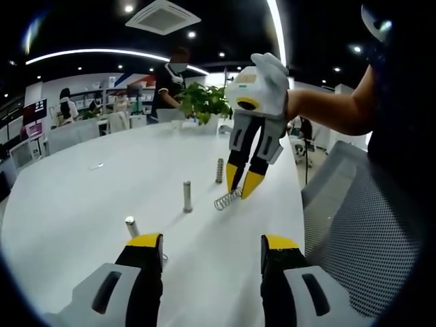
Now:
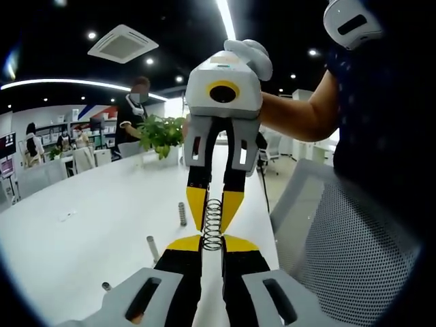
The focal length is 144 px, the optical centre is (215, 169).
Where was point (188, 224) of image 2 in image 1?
[222, 183]
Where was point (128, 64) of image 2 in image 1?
[168, 36]
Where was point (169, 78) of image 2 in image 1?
[211, 52]
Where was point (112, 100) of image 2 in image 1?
[151, 69]
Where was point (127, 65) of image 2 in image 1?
[167, 37]
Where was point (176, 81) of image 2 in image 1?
[218, 56]
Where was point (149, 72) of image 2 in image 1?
[190, 44]
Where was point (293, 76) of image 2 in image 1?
[337, 69]
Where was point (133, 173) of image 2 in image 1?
[170, 136]
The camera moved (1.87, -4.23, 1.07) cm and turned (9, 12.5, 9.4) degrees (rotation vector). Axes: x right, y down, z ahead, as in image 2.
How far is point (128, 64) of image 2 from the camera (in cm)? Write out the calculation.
Same point in image 1: (168, 36)
Lens distortion: too large to triangulate
Depth by eye ~ 245.0 cm
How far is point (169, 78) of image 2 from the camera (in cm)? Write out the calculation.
Same point in image 1: (211, 52)
Lens distortion: too large to triangulate
Depth by eye ~ 368.3 cm
